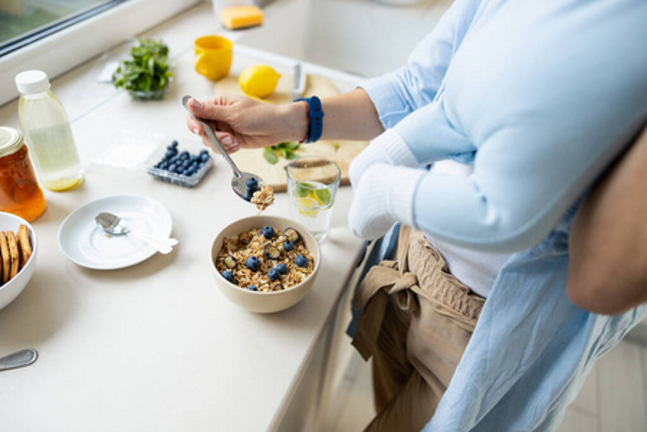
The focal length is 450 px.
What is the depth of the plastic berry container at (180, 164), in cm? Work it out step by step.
Endpoints: (146, 171), (213, 162)
Actual size: about 12.5 cm
Size in the image = sqrt((213 - 146)^2 + (171 - 162)^2) = 68 px
Distance = focal length * actual size / size in the image = 450 * 12.5 / 68 = 82.7 cm
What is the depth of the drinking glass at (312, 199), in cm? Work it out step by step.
Endpoints: (319, 157), (319, 241)
Actual size: about 14.4 cm
Size in the image = 241 - 157 = 84 px
Distance = focal length * actual size / size in the image = 450 * 14.4 / 84 = 77.1 cm
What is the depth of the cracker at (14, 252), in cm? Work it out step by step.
Endpoints: (10, 231), (13, 277)
Actual size: about 6.1 cm
Size in the image = sqrt((13 - 10)^2 + (277 - 231)^2) = 46 px
Distance = focal length * actual size / size in the image = 450 * 6.1 / 46 = 59.7 cm
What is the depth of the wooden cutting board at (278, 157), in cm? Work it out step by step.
Endpoints: (214, 88), (349, 88)
Actual size: about 29.4 cm
Size in the image = 349 - 214 = 135 px
Distance = focal length * actual size / size in the image = 450 * 29.4 / 135 = 98.0 cm
